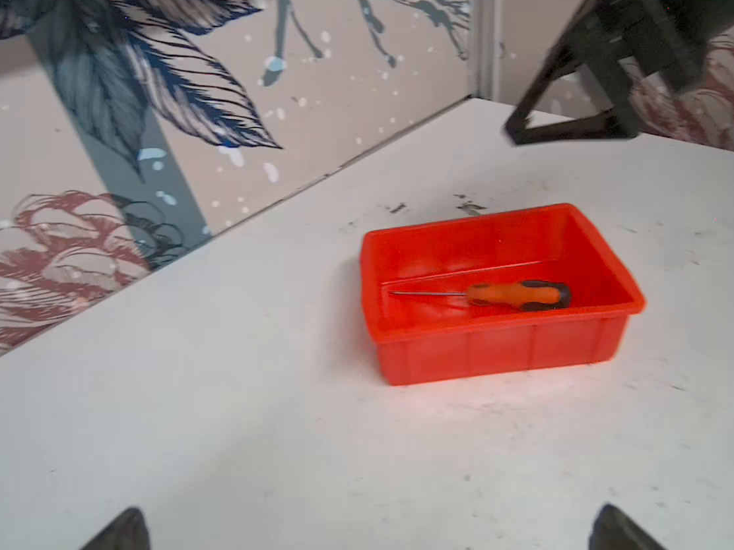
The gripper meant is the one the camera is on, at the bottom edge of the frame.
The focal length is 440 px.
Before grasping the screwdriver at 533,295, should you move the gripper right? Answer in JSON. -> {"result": true}
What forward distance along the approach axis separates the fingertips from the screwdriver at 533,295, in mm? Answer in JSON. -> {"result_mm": 250}
